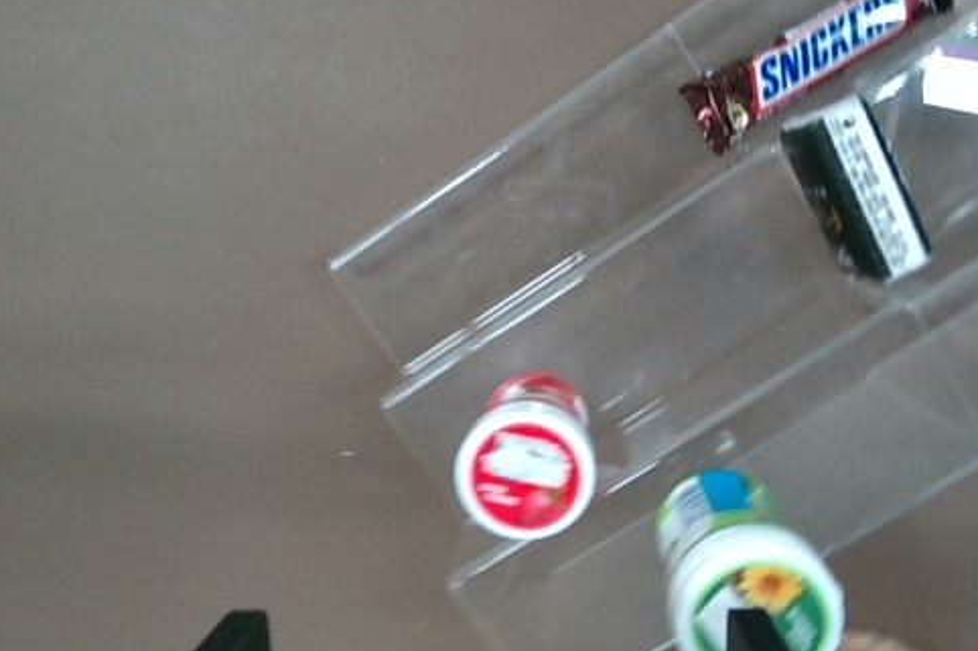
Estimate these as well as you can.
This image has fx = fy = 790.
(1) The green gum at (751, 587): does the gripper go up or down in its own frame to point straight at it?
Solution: down
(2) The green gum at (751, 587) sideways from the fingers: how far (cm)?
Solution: 7.4 centimeters right
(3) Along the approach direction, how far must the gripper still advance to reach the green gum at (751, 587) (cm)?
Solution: roughly 9.2 centimeters
